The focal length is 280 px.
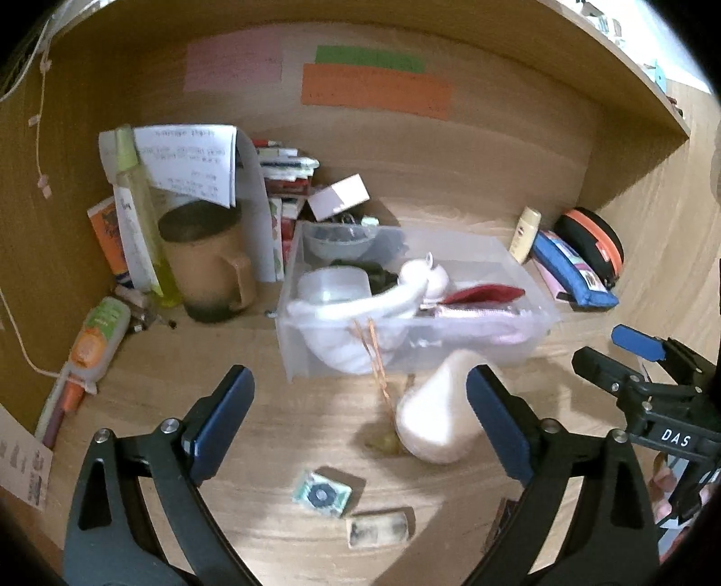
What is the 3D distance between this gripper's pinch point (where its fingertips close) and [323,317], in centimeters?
6.7

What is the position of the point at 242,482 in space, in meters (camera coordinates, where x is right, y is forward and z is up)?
(-0.085, 0.152, -0.138)

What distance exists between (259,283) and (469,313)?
0.822ft

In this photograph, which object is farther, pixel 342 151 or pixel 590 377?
pixel 342 151

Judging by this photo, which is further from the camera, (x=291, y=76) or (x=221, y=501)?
(x=291, y=76)

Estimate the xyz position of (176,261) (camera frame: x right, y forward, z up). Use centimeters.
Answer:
(-17.2, 21.6, 2.8)

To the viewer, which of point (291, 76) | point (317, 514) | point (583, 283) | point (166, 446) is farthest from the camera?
point (583, 283)

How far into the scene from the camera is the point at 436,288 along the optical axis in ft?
0.96

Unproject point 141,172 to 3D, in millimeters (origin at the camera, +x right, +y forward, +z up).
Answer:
(-216, 189, 117)

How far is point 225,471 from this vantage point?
0.510 feet

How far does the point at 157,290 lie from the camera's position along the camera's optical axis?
260 millimetres

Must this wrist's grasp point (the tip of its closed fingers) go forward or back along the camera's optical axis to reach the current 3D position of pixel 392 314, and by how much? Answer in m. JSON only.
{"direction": "forward", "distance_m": 0.071}

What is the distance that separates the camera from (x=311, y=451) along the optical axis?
0.18 m

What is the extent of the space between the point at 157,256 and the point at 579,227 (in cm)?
60.3

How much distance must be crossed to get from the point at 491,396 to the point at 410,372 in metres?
0.17

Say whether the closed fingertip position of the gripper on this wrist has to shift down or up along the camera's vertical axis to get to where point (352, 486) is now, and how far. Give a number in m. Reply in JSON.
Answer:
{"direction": "down", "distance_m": 0.103}

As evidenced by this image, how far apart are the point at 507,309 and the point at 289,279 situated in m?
0.20

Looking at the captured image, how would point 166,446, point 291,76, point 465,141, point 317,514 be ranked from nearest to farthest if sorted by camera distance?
point 166,446, point 317,514, point 291,76, point 465,141

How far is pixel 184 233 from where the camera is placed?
0.20m

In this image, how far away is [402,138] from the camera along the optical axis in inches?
13.70

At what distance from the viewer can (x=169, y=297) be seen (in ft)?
0.90

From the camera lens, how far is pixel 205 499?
13.3cm

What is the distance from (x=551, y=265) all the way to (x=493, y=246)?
0.14m

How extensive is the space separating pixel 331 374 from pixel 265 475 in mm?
104

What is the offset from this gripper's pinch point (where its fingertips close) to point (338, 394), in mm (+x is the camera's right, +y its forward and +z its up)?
(-19, 95, -53)

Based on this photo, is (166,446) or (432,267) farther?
(432,267)

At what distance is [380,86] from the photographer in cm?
29.9
